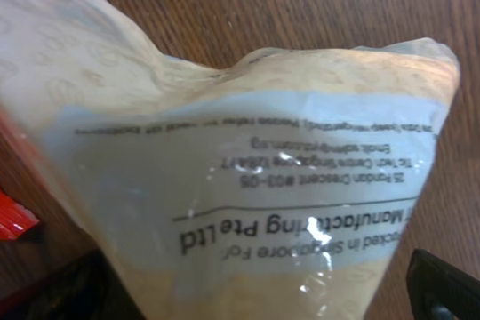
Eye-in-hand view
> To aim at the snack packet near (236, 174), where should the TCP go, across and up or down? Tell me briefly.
Move 0.3 centimetres left and 5.2 centimetres up.
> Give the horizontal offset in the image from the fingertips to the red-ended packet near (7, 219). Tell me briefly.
Maybe 9.3 centimetres left.
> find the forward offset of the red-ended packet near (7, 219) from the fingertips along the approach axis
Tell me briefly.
Still 1.4 centimetres.
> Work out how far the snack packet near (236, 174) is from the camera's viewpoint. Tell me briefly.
About 4.1 centimetres from the camera.
